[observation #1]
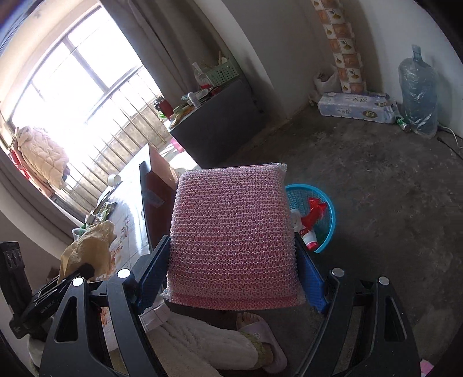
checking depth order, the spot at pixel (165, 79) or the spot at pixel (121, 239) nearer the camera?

the spot at pixel (121, 239)

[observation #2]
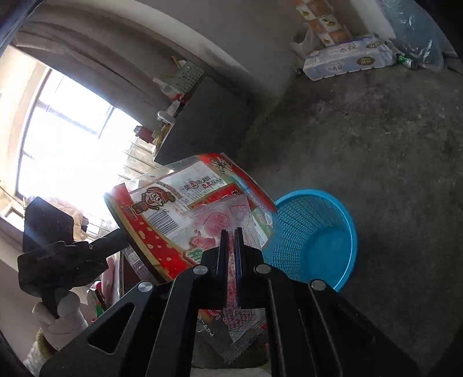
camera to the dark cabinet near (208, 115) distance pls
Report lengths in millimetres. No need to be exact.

roughly 920 mm

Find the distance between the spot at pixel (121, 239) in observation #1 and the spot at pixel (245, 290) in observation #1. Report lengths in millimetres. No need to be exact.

roughly 405 mm

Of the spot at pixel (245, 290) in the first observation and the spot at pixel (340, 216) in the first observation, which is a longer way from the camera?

the spot at pixel (340, 216) in the first observation

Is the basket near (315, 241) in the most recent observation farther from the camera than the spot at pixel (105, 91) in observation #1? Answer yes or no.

no

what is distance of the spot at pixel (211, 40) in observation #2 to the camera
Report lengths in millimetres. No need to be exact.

roughly 664 mm

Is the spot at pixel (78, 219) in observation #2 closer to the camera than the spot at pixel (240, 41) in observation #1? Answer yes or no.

no

